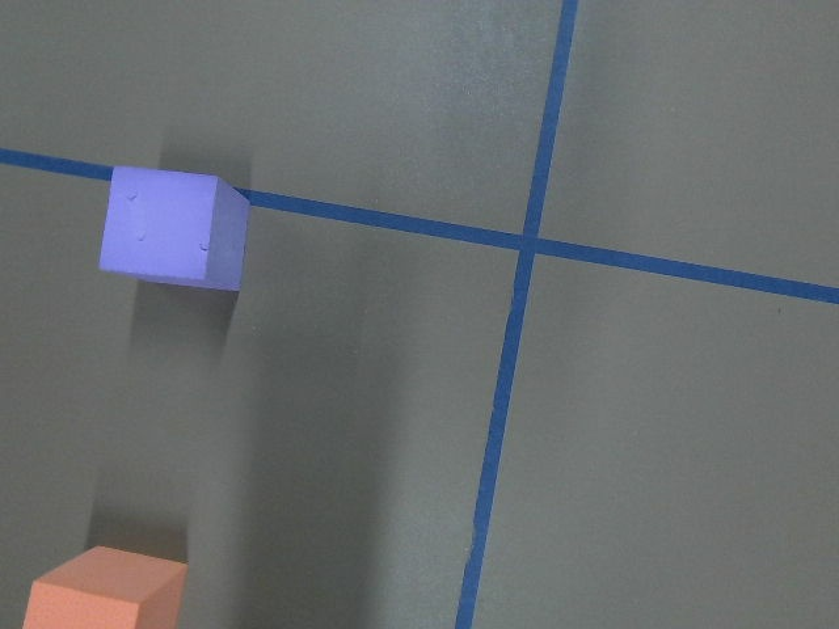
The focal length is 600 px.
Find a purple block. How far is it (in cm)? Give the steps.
Location: (176, 226)
Edge pixels: (107, 219), (245, 236)
Size in the image = √((245 − 107)² + (236 − 219)²) = 139 px
Real size ≈ 8.0 cm
Distance = focal length × real size / size in the image = 600 × 8.0 / 139 = 34.5 cm
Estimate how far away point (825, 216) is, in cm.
39.2
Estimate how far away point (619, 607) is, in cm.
37.7
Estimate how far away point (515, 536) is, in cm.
38.2
